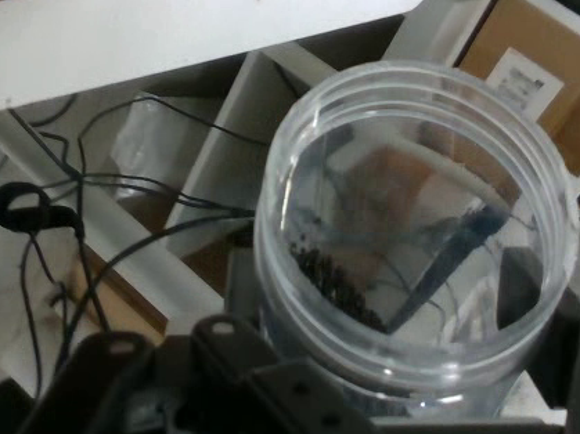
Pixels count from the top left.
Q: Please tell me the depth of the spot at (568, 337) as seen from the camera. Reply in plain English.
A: About 0.16 metres from the camera.
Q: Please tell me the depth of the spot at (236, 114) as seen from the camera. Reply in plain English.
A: About 1.34 metres from the camera.
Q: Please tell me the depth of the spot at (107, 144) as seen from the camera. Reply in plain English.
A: About 1.53 metres from the camera.
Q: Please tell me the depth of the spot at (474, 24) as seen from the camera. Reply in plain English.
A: About 1.23 metres from the camera.
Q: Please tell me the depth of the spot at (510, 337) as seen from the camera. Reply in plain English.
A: About 0.15 metres from the camera.
